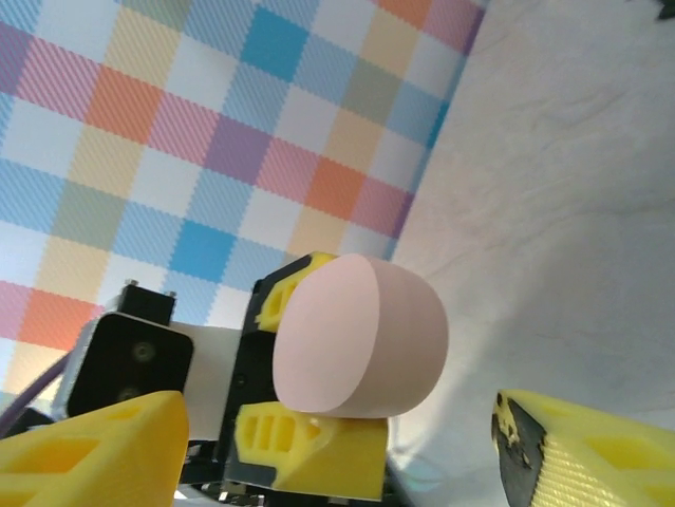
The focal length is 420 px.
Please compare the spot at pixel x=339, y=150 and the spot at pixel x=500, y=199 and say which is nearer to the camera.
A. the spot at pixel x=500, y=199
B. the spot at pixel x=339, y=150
A.
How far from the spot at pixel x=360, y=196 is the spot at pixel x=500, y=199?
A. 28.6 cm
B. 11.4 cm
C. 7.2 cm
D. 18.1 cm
A.
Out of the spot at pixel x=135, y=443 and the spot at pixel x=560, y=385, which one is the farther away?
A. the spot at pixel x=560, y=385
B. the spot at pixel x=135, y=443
A.
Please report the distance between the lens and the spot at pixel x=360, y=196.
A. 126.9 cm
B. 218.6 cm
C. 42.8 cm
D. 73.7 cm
D.
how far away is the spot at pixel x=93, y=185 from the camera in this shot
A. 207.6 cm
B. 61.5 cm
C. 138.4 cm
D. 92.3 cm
B.
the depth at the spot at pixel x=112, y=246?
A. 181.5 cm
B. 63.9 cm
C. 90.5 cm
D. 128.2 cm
B.
